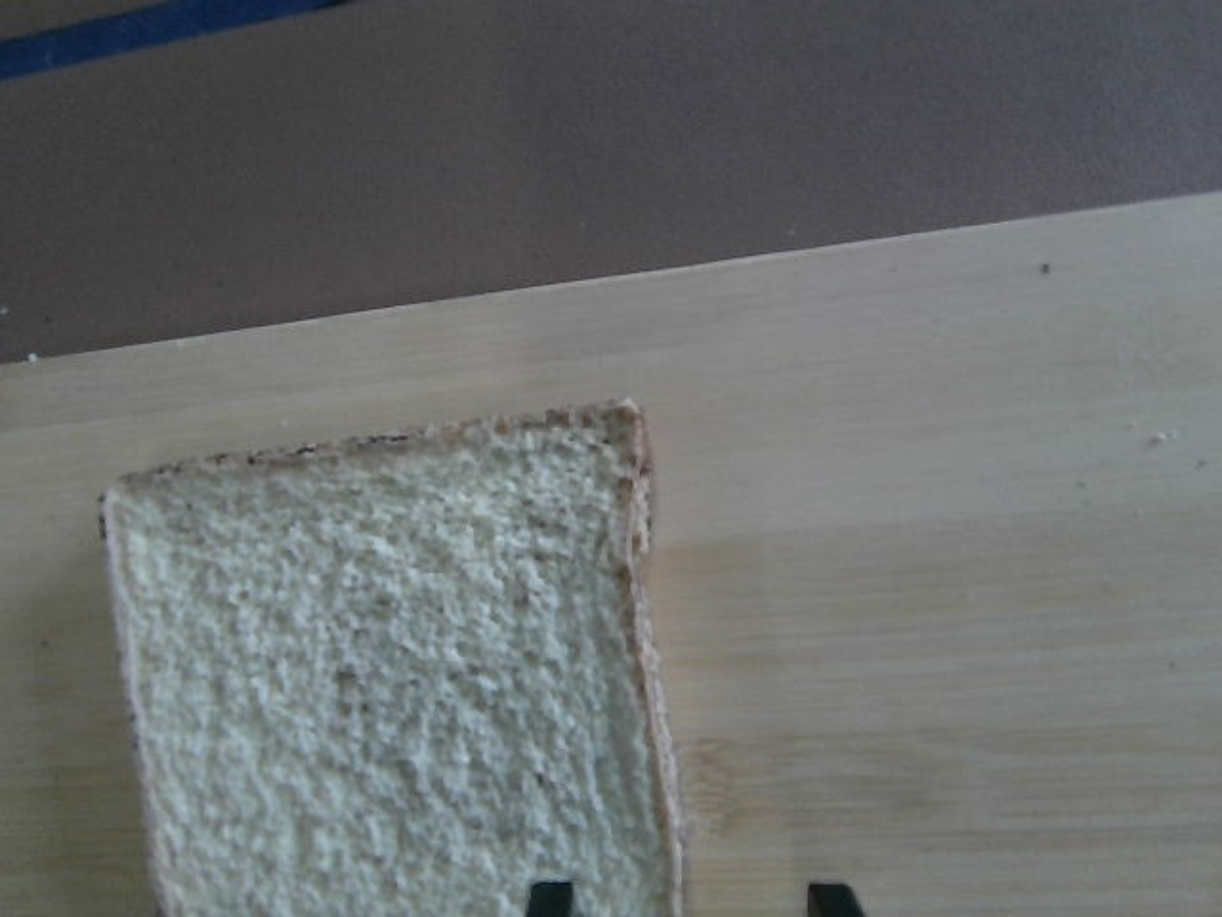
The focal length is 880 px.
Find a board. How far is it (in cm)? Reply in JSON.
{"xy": [936, 574], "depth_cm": 16.7}
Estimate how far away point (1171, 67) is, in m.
0.174
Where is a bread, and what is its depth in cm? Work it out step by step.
Position in the image: (472, 644)
Edge pixels: (134, 723), (655, 658)
Size in pixels = √((655 − 134)² + (723 − 658)²) = 525 px
Physical size ≈ 10.9 cm
Depth = focal length × physical size / size in pixels = 880 × 10.9 / 525 = 18.3 cm
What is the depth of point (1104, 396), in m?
0.164
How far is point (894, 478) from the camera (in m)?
0.169
